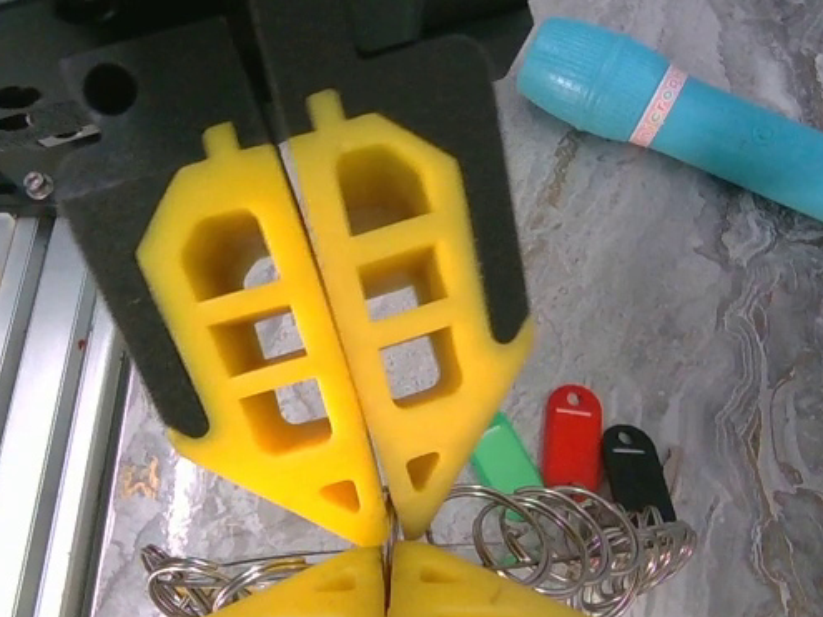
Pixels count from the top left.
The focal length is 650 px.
Q1. What's the span of the black tag along its longest direction?
[A] 2.0cm
[B] 3.5cm
[C] 0.6cm
[D] 1.1cm
A1. B

Q2. In the real world, how wide is the black tag?
[A] 4.4cm
[B] 2.2cm
[C] 1.1cm
A2. B

Q3. Need depth of the black tag from the camera.
[A] 53.2cm
[B] 24.4cm
[C] 11.2cm
[D] 5.1cm
A3. B

